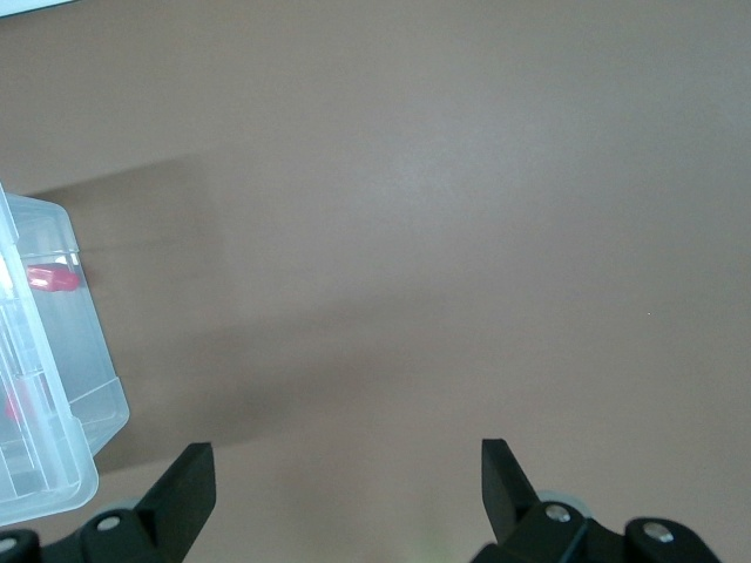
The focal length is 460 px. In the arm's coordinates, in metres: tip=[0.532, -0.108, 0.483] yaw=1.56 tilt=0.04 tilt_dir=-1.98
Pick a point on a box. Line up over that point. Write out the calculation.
Box: at (63, 407)
Spot straight below the gripper: (379, 290)
Gap right in the image ≈ -0.299 m
Gap up in the image ≈ -0.084 m
Image right, in the arm's axes = (cos(yaw), sin(yaw)) = (cos(1.56), sin(1.56)) = (0.011, 1.000)
Image up, in the arm's axes = (-sin(yaw), cos(yaw)) = (-1.000, 0.011)
Move = gap right × image right + gap up × image up = -0.299 × (0.011, 1.000) + (-0.084) × (-1.000, 0.011) = (0.081, -0.300) m
New position = tip + move = (0.532, -0.108) + (0.081, -0.300) = (0.613, -0.408) m
Length of the move = √(0.081² + (-0.300)²) = 0.311 m
Already lined up (within 0.02 m)? 0.311 ≥ 0.02, so no
